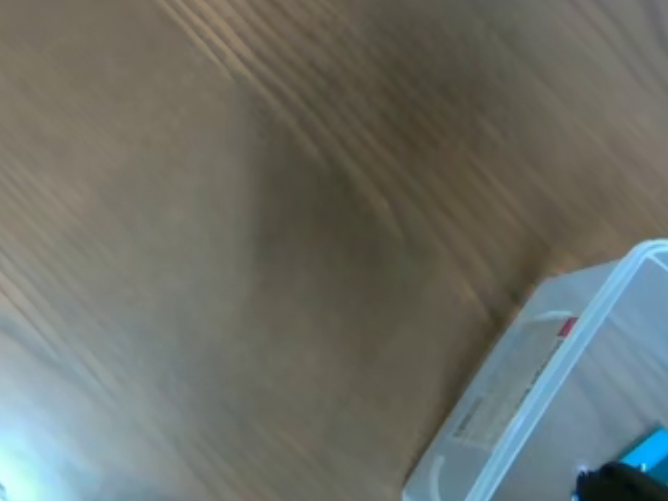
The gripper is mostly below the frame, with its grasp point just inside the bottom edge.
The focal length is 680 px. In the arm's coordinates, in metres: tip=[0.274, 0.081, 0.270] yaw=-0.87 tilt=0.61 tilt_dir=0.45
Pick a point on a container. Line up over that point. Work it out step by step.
Container: at (637, 351)
Where the gripper would land: (162, 388)
Offset right in the picture ≈ 0.289 m
Offset up in the picture ≈ 0.022 m
Picture right, in the arm's axes = (cos(yaw), sin(yaw)) = (cos(-0.87), sin(-0.87)) = (0.645, -0.764)
Picture up, in the arm's axes = (-sin(yaw), cos(yaw)) = (0.764, 0.645)
Move = offset right × picture right + offset up × picture up = 0.289 × (0.645, -0.764) + 0.022 × (0.764, 0.645) = (0.203, -0.207) m
New position = tip + move = (0.274, 0.081) + (0.203, -0.207) = (0.477, -0.126) m
Distance to move = √(0.203² + (-0.207)²) = 0.290 m
Lined up before the move (within 0.02 m)? 0.290 ≥ 0.02, so no
